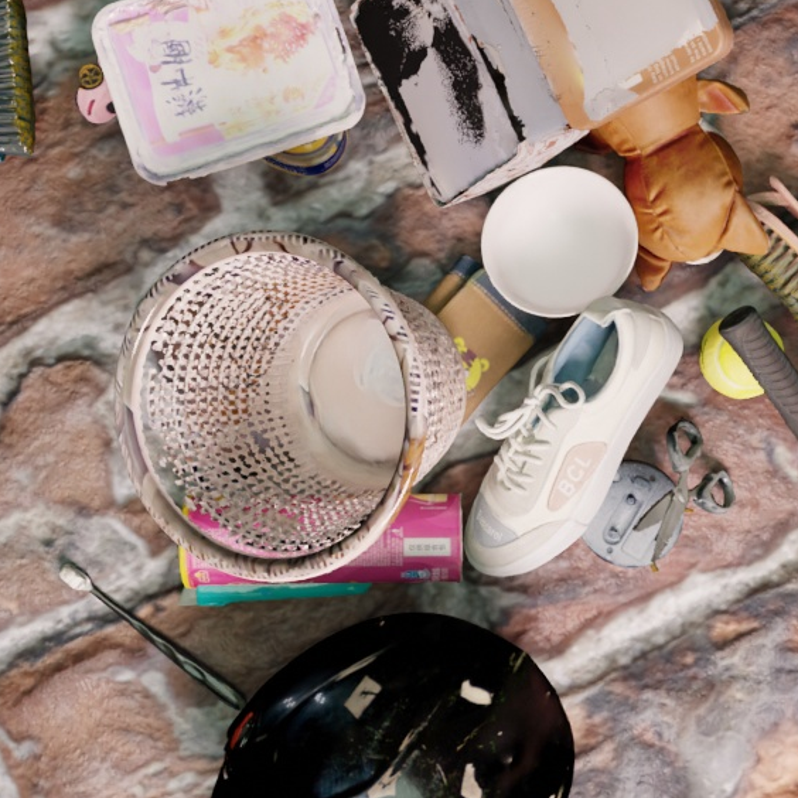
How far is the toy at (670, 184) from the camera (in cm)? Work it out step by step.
Edges: (689, 77), (745, 255)
Real span across the line of sight ≈ 14.3 cm
Span in the image = √((745 − 689)² + (255 − 77)²) = 187 px
Focal length ≈ 1300 px
Depth = focal length × real span / span in the image = 1300 × 14.3 / 187 = 99.4 cm
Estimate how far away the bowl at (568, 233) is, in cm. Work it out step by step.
Edges: (480, 242), (638, 242)
Real span across the line of sight ≈ 12.2 cm
Span in the image = 638 − 480 = 158 px
Depth = focal length × real span / span in the image = 1300 × 12.2 / 158 = 100.4 cm
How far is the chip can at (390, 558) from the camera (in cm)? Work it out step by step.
Edges: (181, 549), (462, 542)
Real span across the line of sight ≈ 21.5 cm
Span in the image = √((462 − 181)² + (549 − 542)²) = 281 px
Depth = focal length × real span / span in the image = 1300 × 21.5 / 281 = 99.5 cm
